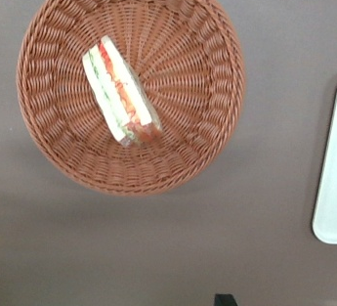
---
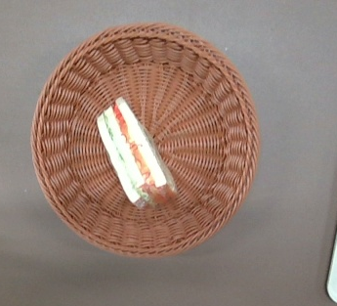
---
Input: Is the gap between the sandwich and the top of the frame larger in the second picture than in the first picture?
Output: yes
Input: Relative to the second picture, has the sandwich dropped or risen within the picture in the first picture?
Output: risen
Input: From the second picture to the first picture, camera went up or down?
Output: down
